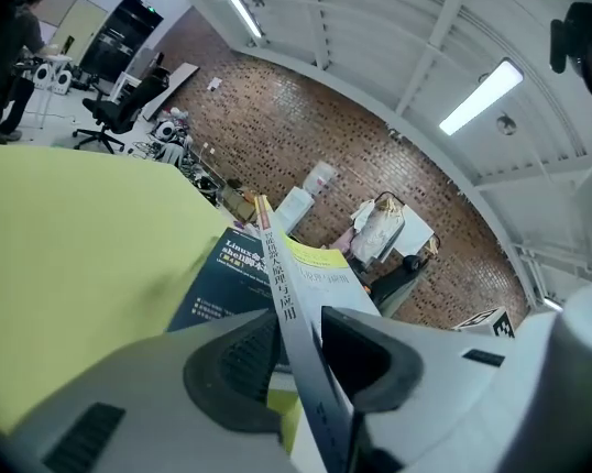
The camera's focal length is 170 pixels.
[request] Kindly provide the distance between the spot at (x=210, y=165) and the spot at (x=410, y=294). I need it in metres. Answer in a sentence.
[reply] The real-world distance between the spot at (x=210, y=165) and the spot at (x=410, y=294) is approximately 4.27 m.
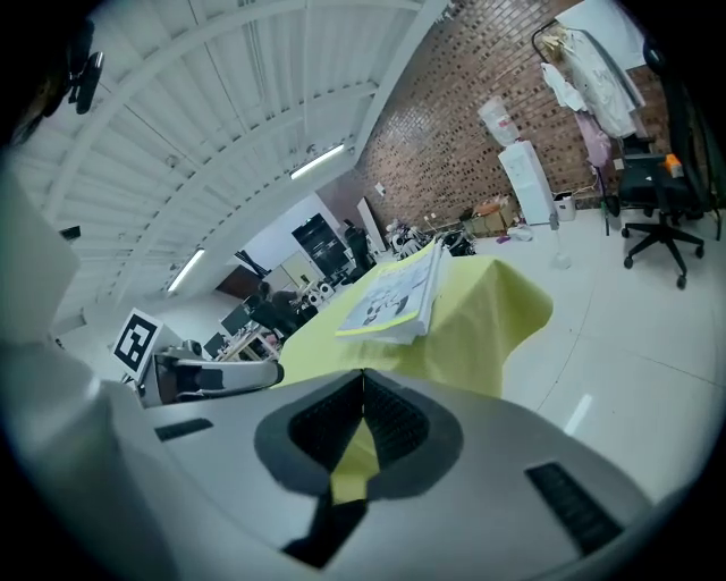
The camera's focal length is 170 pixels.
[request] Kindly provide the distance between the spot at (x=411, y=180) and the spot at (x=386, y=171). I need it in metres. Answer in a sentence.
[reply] The real-world distance between the spot at (x=411, y=180) and the spot at (x=386, y=171) is approximately 0.74 m.
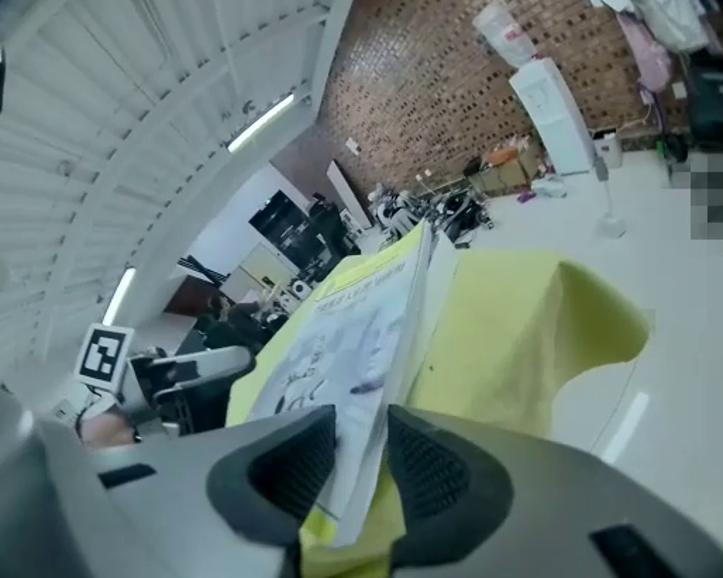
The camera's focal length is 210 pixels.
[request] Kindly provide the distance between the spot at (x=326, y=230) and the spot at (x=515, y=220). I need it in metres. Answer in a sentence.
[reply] The real-world distance between the spot at (x=326, y=230) and the spot at (x=515, y=220) is approximately 1.73 m.
